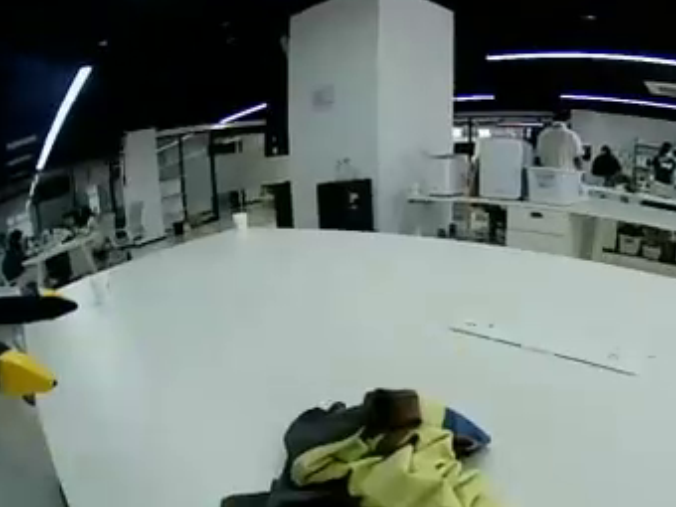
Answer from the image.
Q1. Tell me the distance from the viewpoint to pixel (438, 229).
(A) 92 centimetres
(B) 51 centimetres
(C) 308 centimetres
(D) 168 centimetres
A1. C

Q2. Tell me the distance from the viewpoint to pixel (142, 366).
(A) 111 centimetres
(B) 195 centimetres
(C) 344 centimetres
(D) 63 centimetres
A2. D

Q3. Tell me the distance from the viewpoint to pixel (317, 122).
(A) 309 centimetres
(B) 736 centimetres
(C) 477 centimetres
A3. A

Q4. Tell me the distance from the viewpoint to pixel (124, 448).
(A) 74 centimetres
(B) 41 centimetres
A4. B

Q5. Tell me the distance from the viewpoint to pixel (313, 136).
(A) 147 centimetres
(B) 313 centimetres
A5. B

